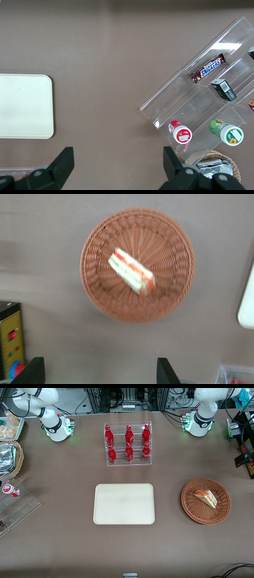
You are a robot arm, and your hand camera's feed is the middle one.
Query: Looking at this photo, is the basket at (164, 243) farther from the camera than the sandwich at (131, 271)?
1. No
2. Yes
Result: 2. Yes
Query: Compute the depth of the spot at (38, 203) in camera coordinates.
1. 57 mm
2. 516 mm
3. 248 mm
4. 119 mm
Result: 2. 516 mm
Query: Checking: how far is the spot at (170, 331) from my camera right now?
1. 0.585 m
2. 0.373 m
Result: 1. 0.585 m
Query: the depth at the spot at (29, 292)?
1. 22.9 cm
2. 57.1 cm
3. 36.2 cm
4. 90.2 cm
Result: 2. 57.1 cm
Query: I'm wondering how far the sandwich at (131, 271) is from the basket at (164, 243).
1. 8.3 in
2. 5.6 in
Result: 2. 5.6 in
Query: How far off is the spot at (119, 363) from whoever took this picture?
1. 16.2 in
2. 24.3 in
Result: 2. 24.3 in
